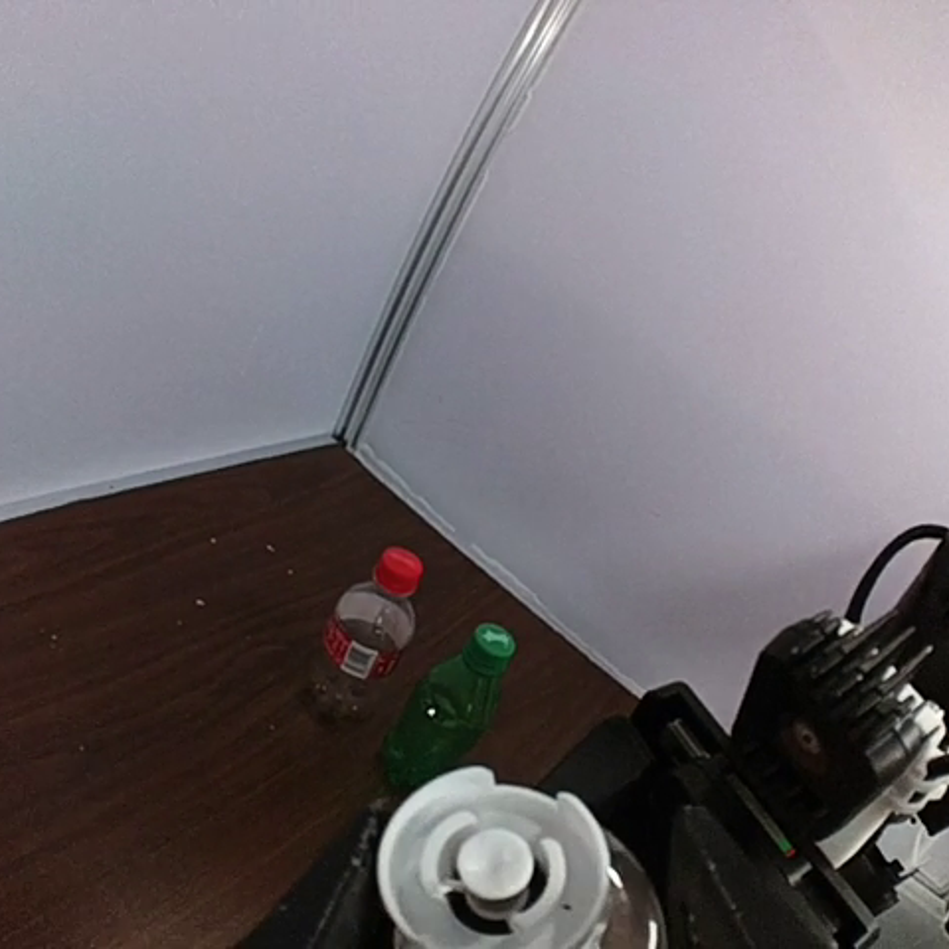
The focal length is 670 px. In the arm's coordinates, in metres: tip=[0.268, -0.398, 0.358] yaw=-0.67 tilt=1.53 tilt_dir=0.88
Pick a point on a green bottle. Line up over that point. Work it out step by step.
Green bottle: at (451, 706)
Spot straight below the gripper: (534, 839)
Offset right in the picture ~ 0.054 m, after correcting for the viewing angle (in raw pixels, the point is left of the landing spot)
Offset up in the picture ~ 0.261 m
Picture right, in the arm's axes = (cos(yaw), sin(yaw)) = (cos(-0.67), sin(-0.67)) = (0.784, -0.621)
Picture up, in the arm's axes = (-sin(yaw), cos(yaw)) = (0.621, 0.784)
Move = offset right * picture right + offset up * picture up = 0.054 * (0.784, -0.621) + 0.261 * (0.621, 0.784) = (0.204, 0.171) m
Target = tip + move = (0.268, -0.398) + (0.204, 0.171) = (0.472, -0.227) m
Length of the move = sqrt(0.204**2 + 0.171**2) = 0.266 m
Lined up already (within 0.02 m)? 0.266 >= 0.02, so no
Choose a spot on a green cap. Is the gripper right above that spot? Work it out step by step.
Green cap: at (491, 651)
Spot straight below the gripper: (534, 839)
Offset right in the picture ~ 0.059 m, after correcting for the viewing angle (in raw pixels, the point is left of the landing spot)
Offset up in the picture ~ 0.266 m
Picture right, in the arm's axes = (cos(yaw), sin(yaw)) = (cos(-0.67), sin(-0.67)) = (0.784, -0.621)
Picture up, in the arm's axes = (-sin(yaw), cos(yaw)) = (0.621, 0.784)
Move = offset right * picture right + offset up * picture up = 0.059 * (0.784, -0.621) + 0.266 * (0.621, 0.784) = (0.211, 0.172) m
Target = tip + move = (0.268, -0.398) + (0.211, 0.172) = (0.479, -0.226) m
Length of the move = sqrt(0.211**2 + 0.172**2) = 0.272 m
Lined up (within 0.02 m)? 0.272 >= 0.02, so no
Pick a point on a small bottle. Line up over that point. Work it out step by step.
Small bottle: at (366, 633)
Spot straight below the gripper: (534, 839)
Offset right in the picture ~ -0.016 m
Offset up in the picture ~ 0.301 m
Picture right, in the arm's axes = (cos(yaw), sin(yaw)) = (cos(-0.67), sin(-0.67)) = (0.784, -0.621)
Picture up, in the arm's axes = (-sin(yaw), cos(yaw)) = (0.621, 0.784)
Move = offset right * picture right + offset up * picture up = -0.016 * (0.784, -0.621) + 0.301 * (0.621, 0.784) = (0.174, 0.246) m
Target = tip + move = (0.268, -0.398) + (0.174, 0.246) = (0.442, -0.152) m
Length of the move = sqrt(0.174**2 + 0.246**2) = 0.301 m
Lined up already (within 0.02 m)? 0.301 >= 0.02, so no
